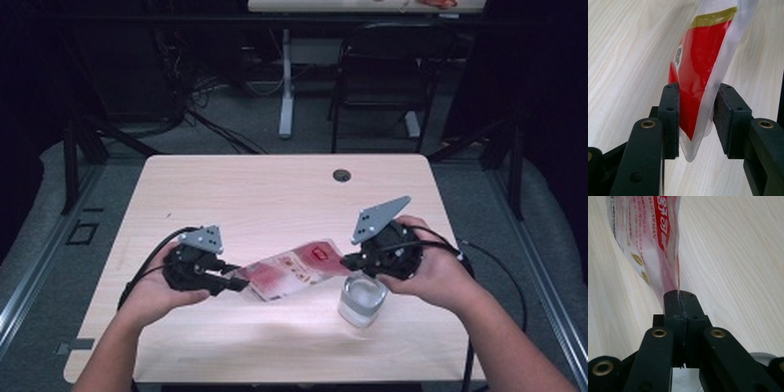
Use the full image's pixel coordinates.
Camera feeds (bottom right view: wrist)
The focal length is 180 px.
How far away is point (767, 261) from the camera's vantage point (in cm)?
39.6

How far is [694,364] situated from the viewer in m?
0.084

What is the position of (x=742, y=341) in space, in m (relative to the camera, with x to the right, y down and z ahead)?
(0.096, 0.084, 0.325)

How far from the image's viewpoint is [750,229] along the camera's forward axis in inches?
16.41

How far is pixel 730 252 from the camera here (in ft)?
1.258

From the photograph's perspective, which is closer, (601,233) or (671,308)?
(671,308)

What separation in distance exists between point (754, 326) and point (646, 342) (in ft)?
1.020

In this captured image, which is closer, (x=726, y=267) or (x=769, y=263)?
(x=726, y=267)

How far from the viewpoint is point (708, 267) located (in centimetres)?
36.0

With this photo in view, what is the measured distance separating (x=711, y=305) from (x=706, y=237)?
14.8 cm

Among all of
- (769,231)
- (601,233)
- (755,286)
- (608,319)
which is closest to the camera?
(608,319)

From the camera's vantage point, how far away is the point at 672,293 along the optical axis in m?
0.111

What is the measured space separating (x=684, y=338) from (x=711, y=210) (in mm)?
394

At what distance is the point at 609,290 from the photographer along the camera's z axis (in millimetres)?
299

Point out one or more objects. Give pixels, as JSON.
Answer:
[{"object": "pouch", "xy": [653, 236]}]

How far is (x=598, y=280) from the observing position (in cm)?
29.9

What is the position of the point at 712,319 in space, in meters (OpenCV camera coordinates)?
(0.046, 0.046, 0.326)

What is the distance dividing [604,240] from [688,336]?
318 millimetres
